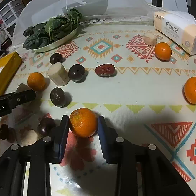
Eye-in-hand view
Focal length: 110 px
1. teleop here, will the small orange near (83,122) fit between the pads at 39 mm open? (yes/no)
yes
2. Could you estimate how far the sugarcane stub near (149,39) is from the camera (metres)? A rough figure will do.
Around 0.18 m.
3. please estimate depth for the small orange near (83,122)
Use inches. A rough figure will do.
It's about 4 in away.
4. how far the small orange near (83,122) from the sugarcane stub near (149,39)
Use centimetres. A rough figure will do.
It comes to 21 cm.
